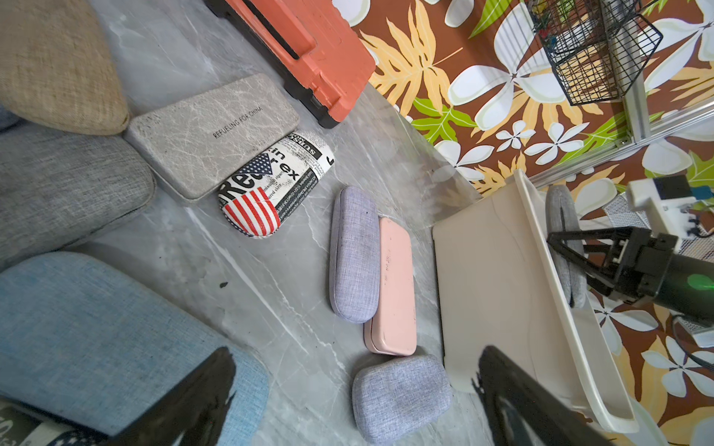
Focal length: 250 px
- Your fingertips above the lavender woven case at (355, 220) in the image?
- no
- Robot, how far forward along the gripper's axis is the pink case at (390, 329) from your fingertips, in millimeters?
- 141 millimeters
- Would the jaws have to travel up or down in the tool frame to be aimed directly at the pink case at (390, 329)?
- down
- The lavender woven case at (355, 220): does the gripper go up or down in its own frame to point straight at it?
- down
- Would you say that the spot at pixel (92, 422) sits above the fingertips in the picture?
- no
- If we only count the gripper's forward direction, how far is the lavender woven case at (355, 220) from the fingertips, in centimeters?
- 20.7 centimeters
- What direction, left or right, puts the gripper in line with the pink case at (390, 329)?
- right
